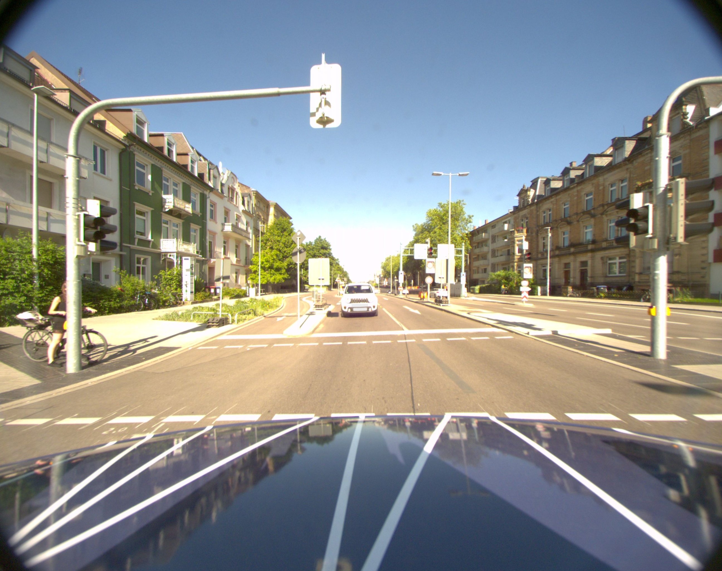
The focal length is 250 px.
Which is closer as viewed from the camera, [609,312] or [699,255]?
[609,312]

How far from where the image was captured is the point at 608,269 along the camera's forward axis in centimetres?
2806

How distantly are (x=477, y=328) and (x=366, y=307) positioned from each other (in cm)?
521

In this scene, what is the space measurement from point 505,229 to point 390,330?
147ft

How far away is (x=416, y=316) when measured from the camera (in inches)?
507

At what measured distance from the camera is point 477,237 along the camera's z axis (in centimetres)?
5549

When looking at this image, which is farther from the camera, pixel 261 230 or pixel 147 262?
pixel 261 230

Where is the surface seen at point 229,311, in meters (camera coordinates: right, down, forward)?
(-6.39, 1.08, 12.20)

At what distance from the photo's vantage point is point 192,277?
62.3 ft

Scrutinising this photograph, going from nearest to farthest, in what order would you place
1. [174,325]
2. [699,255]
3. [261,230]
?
[174,325] → [699,255] → [261,230]

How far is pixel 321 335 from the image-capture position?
28.9ft

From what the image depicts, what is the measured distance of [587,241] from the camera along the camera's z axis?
30883 millimetres

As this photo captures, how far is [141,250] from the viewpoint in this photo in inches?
774

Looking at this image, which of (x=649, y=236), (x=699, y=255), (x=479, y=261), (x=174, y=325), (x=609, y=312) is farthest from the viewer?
(x=479, y=261)

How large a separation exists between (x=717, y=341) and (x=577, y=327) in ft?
9.93

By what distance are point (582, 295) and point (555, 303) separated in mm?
6780

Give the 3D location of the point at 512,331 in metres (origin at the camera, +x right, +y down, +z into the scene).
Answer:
(4.79, 1.37, 8.09)

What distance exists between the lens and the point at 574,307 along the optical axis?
1914cm

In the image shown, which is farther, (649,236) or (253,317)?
(253,317)

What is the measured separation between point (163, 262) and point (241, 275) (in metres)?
14.4

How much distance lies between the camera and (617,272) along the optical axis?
27034mm

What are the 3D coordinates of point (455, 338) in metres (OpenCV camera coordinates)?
(2.83, 1.50, 7.70)

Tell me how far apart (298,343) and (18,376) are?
5.53 m
